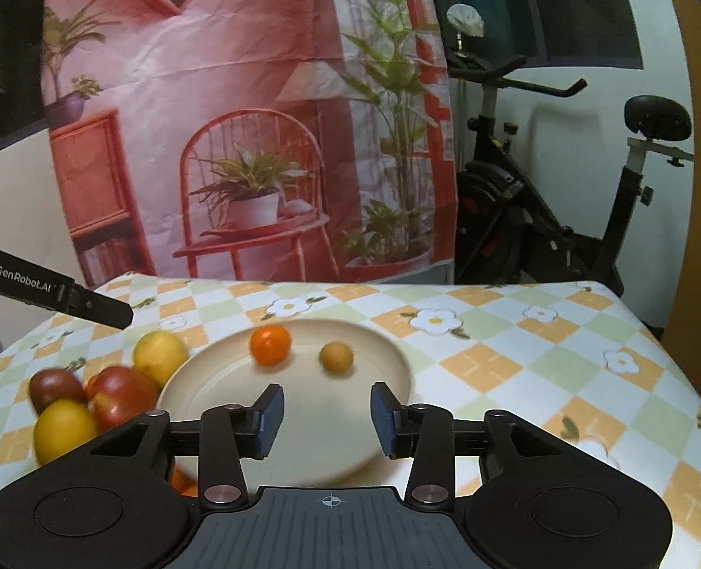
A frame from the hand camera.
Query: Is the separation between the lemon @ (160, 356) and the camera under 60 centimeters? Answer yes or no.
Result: yes
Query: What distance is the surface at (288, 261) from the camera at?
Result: around 103.8 centimeters
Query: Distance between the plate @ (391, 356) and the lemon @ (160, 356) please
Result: around 19.5 centimeters
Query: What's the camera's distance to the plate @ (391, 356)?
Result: around 27.9 centimeters
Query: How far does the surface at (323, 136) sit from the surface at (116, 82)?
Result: around 60.9 centimeters
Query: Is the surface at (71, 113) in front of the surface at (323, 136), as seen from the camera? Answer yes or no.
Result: yes
